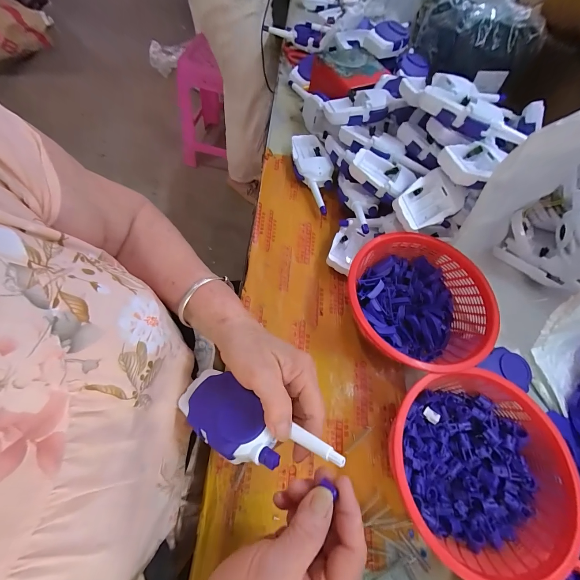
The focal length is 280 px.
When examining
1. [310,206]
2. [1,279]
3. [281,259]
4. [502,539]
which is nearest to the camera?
[1,279]

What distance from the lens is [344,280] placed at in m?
0.431

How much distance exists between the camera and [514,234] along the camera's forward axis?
18.65 inches

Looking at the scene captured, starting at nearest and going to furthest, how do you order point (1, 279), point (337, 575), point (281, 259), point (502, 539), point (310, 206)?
point (1, 279), point (337, 575), point (502, 539), point (281, 259), point (310, 206)

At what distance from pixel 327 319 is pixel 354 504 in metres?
0.229

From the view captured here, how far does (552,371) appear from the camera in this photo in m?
0.386

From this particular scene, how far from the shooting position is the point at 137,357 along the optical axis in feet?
0.711

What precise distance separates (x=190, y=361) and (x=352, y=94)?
498 mm

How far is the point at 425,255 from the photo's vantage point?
0.408 meters

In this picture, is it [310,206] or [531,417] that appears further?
[310,206]

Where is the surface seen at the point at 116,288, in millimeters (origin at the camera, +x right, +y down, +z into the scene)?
(-135, -2, 221)

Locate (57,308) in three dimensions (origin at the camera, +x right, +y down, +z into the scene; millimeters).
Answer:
(-143, 12, 175)

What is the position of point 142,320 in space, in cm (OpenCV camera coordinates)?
(-11.9, 2.5, 22.9)

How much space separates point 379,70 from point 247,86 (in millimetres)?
608

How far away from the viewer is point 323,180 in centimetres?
48.6

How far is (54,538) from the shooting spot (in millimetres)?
154

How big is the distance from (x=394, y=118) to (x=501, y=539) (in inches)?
23.39

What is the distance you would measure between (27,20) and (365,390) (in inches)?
76.60

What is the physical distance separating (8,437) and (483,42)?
825 mm

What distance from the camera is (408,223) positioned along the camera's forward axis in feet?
1.227

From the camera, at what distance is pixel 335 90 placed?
22.03 inches

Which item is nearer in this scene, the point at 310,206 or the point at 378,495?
the point at 378,495
